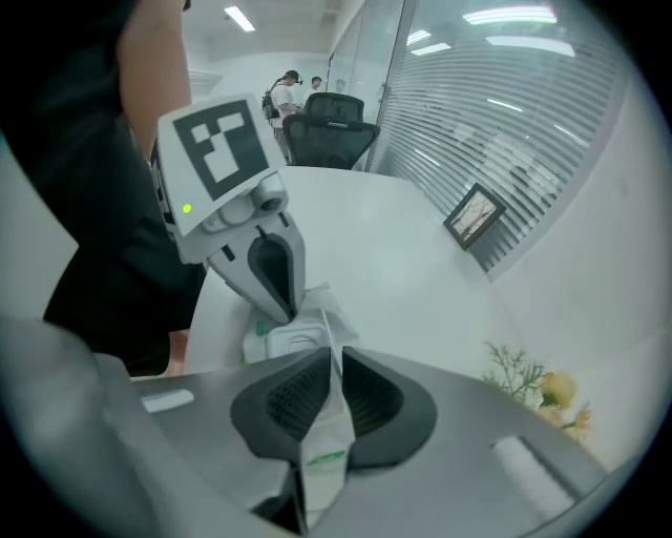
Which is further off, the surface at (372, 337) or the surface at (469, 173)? surface at (469, 173)
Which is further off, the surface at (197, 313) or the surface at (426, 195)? surface at (426, 195)
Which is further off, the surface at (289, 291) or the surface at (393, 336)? surface at (393, 336)
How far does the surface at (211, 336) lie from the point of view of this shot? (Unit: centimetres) 16.9
